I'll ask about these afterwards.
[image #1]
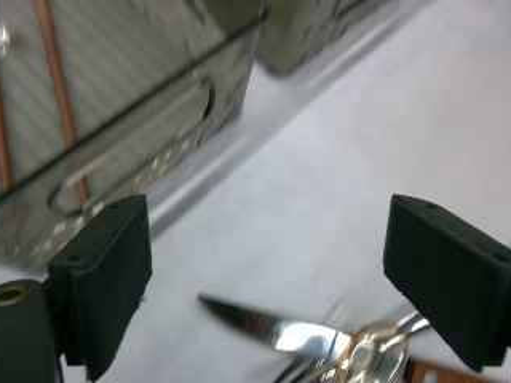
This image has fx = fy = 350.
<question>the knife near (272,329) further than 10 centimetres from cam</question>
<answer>Yes</answer>
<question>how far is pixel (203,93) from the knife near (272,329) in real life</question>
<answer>About 11.8 centimetres.</answer>
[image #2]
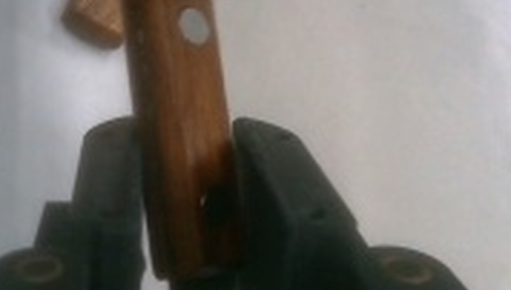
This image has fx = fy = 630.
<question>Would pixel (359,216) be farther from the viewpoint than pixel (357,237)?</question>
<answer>Yes</answer>
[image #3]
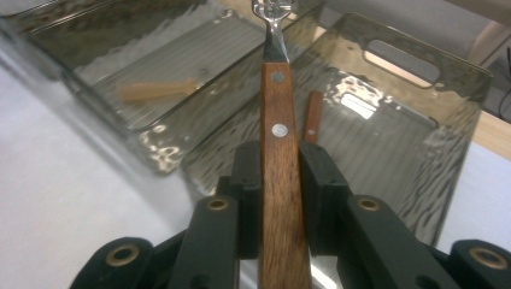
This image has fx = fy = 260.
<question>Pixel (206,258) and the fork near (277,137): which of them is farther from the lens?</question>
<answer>the fork near (277,137)</answer>
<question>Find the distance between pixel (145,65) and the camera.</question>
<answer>Depth: 31.8 centimetres.</answer>
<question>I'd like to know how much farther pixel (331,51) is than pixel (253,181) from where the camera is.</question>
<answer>The gap is 24.0 centimetres.</answer>
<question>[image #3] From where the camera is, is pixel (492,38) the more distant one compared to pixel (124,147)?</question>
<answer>Yes</answer>
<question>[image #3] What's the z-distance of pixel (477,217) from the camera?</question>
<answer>Estimated at 24.6 centimetres.</answer>
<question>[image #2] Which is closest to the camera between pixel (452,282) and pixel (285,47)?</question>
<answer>Looks like pixel (452,282).</answer>
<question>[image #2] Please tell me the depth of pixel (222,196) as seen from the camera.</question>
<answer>That's 8.2 centimetres.</answer>
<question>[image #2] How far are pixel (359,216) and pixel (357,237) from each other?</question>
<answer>Best guess: 11.3 centimetres.</answer>
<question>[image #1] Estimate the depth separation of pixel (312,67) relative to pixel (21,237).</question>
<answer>Just about 11.3 centimetres.</answer>
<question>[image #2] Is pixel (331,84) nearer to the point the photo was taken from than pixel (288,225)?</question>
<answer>No</answer>
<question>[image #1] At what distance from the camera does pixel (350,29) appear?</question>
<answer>About 25.3 centimetres from the camera.</answer>
